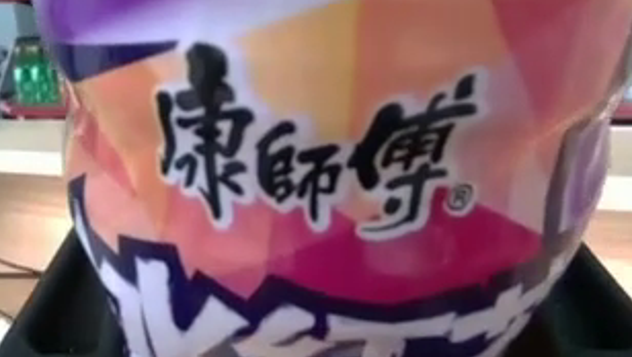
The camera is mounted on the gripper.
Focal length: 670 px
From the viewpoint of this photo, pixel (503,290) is 7 cm away.
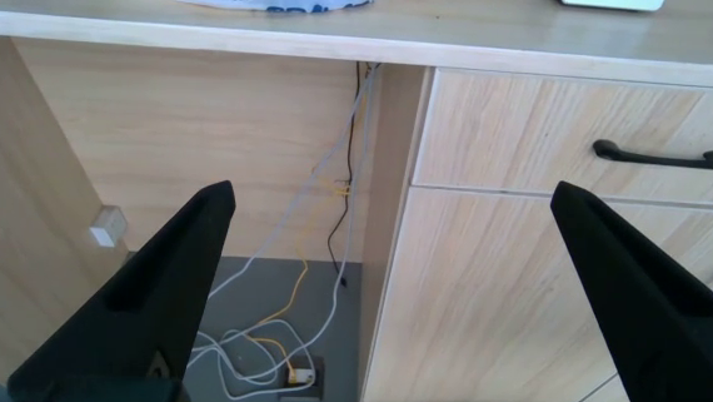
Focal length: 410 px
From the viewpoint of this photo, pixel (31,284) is 99 cm away.
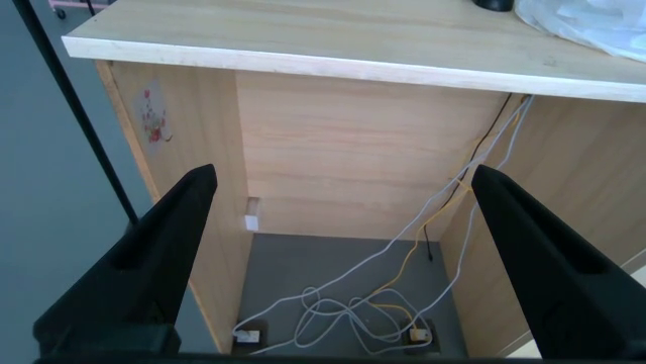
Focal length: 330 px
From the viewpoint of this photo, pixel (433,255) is 134 cm away.
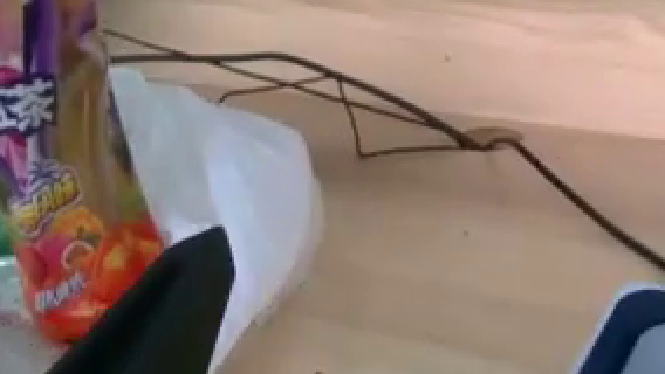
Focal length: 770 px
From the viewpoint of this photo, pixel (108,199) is 38 cm away.
